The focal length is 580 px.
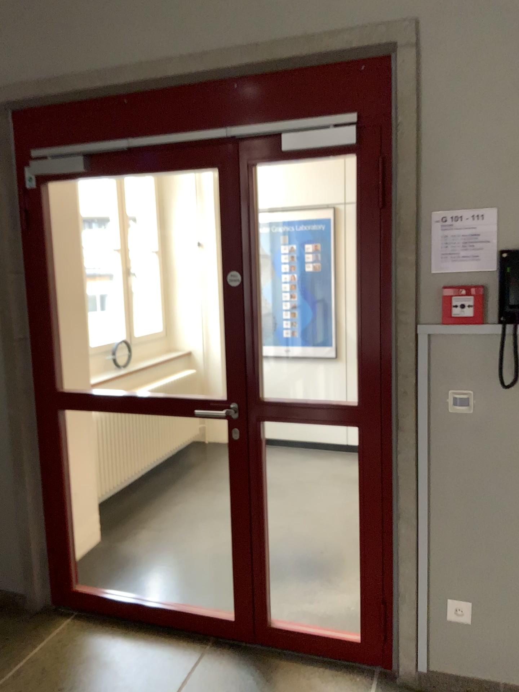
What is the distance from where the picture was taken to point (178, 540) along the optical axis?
11.5 feet

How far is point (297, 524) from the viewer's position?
12.1ft

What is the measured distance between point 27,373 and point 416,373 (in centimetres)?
179

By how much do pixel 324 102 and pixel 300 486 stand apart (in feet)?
9.67

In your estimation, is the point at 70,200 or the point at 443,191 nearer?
the point at 443,191

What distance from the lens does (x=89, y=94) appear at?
246 cm

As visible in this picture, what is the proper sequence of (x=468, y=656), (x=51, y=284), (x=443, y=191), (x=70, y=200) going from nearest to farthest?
(x=443, y=191) → (x=468, y=656) → (x=51, y=284) → (x=70, y=200)

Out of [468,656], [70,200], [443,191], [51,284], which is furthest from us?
[70,200]

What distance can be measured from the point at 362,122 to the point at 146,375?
10.8 feet

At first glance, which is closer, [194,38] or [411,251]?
[411,251]

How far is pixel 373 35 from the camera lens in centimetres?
202

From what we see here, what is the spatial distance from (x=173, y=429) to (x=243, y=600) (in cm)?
247

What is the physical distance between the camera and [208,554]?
10.9 feet

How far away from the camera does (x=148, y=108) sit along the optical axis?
7.93 feet

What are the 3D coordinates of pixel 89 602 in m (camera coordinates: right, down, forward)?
(-0.82, 1.28, 2.80)

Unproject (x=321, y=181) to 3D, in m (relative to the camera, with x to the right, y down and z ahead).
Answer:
(0.52, -1.30, 4.81)

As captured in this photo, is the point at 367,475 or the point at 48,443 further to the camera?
the point at 48,443

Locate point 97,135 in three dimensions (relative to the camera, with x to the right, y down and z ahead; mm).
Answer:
(-694, -875, 2502)

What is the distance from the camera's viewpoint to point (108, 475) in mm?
3979

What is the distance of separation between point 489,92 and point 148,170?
1.33 m

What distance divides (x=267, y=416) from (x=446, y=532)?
0.82 metres

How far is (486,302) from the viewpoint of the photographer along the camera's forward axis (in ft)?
6.62

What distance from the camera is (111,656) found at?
2482 mm
